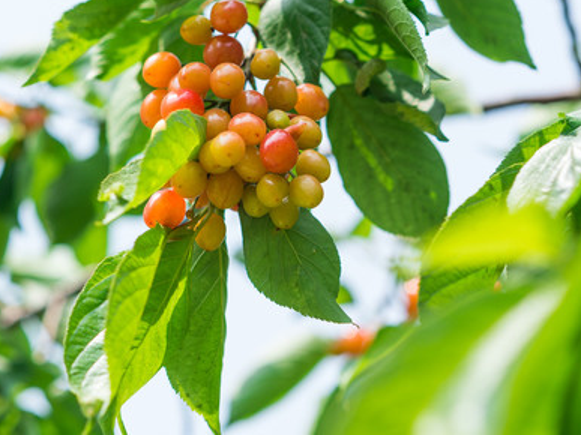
- The cherry cluster at column 236, row 131 less wide than 23 centimetres?
- yes
- What's the biggest dimension of the green leaf at column 143, row 309, in centimetres?
- About 7.7 centimetres.
- Distance of the cherry cluster at column 236, row 131 from the lens, in centimetres?
- Looks like 51.3 centimetres.
